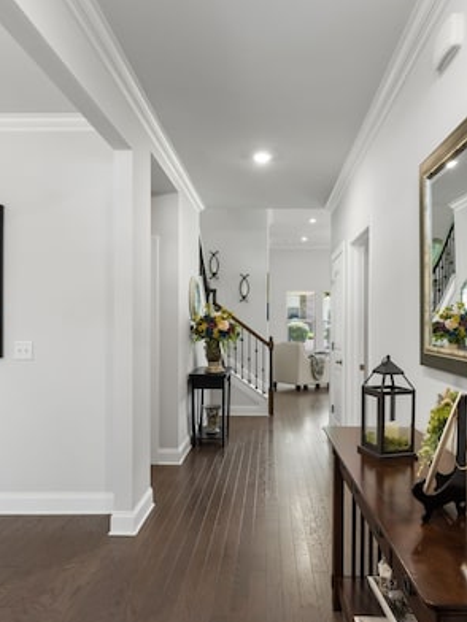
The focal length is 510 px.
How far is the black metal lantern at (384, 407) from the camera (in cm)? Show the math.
Opposite edges: (387, 355), (387, 458)
Real size ≈ 37.6 cm
Apparent size = 458 - 355 = 103 px
Distance from the camera = focal length × real size / apparent size = 510 × 37.6 / 103 = 186.2 cm
